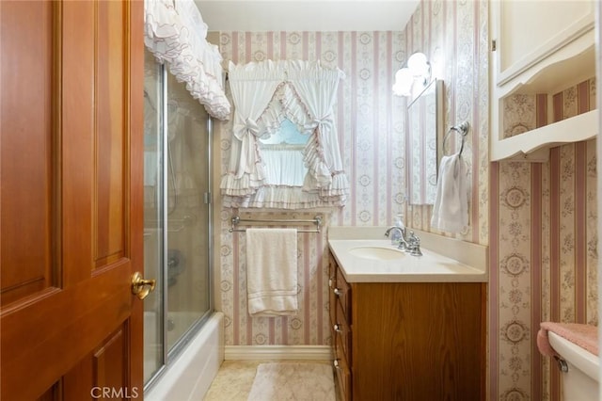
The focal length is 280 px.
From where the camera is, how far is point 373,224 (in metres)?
2.06

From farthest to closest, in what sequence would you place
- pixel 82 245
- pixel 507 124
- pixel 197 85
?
pixel 197 85 > pixel 507 124 > pixel 82 245

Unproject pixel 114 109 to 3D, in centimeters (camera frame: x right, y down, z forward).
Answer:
(-45, -22, 67)

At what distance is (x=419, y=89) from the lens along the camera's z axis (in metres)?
1.75

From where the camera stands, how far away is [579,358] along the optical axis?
2.31ft

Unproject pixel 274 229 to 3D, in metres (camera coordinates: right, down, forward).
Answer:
(-0.19, 0.21, 2.01)

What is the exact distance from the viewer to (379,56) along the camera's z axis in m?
2.06

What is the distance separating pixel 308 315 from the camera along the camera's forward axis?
206 centimetres

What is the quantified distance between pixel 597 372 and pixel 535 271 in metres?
0.45

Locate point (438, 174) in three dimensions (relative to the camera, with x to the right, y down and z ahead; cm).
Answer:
(72, -13, 145)

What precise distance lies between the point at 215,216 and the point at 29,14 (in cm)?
168

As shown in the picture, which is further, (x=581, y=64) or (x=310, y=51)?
(x=310, y=51)

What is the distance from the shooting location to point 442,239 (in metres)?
1.45

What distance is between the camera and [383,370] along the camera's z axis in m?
1.06

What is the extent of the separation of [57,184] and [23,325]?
0.24 metres

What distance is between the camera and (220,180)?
208 cm

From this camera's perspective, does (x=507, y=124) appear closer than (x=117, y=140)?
No

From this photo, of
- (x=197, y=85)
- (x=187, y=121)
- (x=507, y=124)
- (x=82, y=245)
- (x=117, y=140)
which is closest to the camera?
(x=82, y=245)

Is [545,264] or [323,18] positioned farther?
[323,18]

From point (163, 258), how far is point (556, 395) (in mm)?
1775

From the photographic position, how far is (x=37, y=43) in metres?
0.47

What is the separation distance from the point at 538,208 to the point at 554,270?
23 cm

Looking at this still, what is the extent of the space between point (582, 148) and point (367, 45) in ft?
5.17
